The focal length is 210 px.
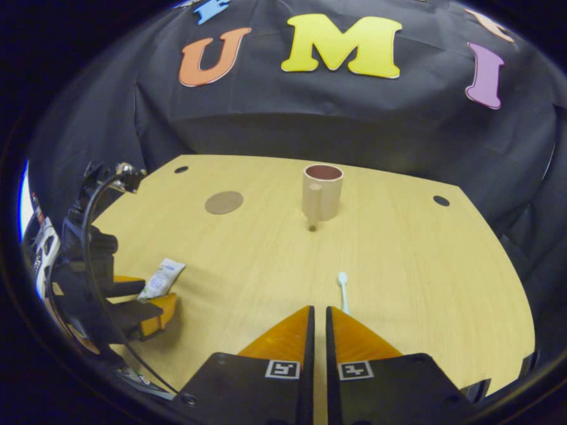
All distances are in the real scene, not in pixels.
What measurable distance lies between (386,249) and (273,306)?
9.30 inches

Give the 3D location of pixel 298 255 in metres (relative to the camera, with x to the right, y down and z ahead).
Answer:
(0.025, 0.083, 0.354)

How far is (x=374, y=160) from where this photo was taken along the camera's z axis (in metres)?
0.60

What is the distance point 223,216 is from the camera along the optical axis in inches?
18.28

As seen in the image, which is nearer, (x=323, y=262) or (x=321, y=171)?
(x=323, y=262)

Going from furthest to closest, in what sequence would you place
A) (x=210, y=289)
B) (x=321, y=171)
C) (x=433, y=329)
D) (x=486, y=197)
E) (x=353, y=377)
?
1. (x=486, y=197)
2. (x=321, y=171)
3. (x=210, y=289)
4. (x=433, y=329)
5. (x=353, y=377)

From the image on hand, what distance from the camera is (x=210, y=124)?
69.8 centimetres

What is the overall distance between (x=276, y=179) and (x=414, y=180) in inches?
17.27

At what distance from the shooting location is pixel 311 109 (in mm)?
567

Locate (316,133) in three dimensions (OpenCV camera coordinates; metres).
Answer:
(0.093, -0.287, 0.610)

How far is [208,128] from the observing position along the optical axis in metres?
0.71

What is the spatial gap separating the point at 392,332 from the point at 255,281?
22.5 centimetres

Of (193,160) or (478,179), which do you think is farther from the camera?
(193,160)

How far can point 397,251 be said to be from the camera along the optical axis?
34.1 cm

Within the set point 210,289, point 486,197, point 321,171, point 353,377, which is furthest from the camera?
point 486,197

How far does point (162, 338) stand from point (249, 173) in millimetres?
549

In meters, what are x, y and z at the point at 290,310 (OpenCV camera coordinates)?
(0.005, 0.155, 0.262)

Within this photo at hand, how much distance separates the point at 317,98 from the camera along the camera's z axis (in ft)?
1.77

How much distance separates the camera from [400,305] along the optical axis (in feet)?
0.81

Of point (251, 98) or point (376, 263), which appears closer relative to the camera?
point (376, 263)

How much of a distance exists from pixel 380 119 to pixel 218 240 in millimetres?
567

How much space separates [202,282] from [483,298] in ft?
1.66

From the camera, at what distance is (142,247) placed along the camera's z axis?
38.3 centimetres
